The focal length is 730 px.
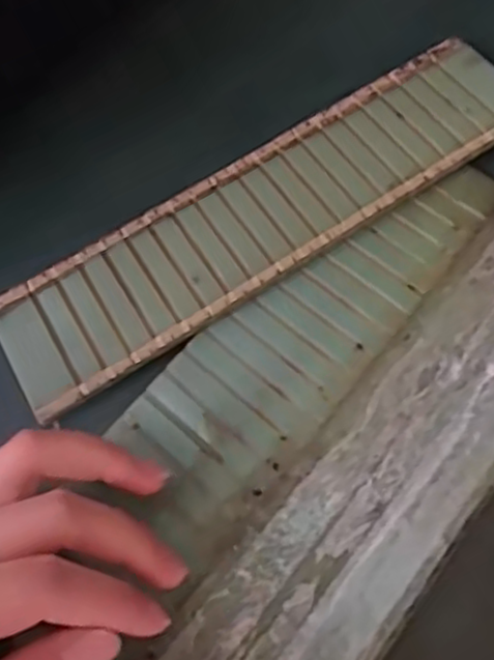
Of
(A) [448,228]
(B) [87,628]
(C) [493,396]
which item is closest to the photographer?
(B) [87,628]

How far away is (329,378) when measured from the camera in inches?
12.14

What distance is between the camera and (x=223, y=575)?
0.932 feet

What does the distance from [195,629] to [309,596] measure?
0.137 ft

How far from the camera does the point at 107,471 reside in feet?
0.871

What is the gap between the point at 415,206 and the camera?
0.334 m

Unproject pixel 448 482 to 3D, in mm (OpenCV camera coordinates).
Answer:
(78, 56, 289)

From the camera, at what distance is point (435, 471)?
0.291 meters

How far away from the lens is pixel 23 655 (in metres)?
0.240

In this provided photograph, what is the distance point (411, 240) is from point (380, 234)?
14mm

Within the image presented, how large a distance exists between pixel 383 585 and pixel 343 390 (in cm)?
7.3

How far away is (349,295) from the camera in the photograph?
1.055 ft

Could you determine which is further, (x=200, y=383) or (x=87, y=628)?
(x=200, y=383)

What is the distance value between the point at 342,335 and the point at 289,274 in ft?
0.117

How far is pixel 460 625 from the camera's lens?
0.276m

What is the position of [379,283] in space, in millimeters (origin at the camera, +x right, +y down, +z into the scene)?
(59, -22, 322)

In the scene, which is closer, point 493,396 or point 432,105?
point 493,396

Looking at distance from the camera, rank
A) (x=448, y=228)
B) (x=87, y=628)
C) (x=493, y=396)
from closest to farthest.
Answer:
(x=87, y=628), (x=493, y=396), (x=448, y=228)

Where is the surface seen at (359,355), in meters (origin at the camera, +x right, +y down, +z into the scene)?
(0.048, 0.009, 0.311)

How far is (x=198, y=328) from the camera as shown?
317 millimetres

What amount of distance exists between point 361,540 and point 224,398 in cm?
7.6

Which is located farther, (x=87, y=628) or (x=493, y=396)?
(x=493, y=396)
